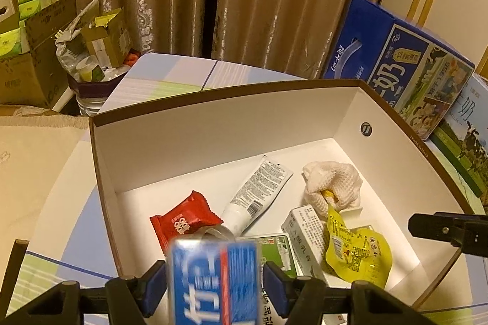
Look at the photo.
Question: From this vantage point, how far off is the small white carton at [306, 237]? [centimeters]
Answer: 24.6

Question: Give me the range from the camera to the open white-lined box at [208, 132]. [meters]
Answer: 0.275

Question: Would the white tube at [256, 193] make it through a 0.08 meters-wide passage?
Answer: yep

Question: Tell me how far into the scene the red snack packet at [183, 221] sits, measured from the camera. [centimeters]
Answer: 25.3

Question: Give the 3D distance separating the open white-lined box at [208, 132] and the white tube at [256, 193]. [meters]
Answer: 0.087

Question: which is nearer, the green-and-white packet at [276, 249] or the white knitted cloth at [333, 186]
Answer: green-and-white packet

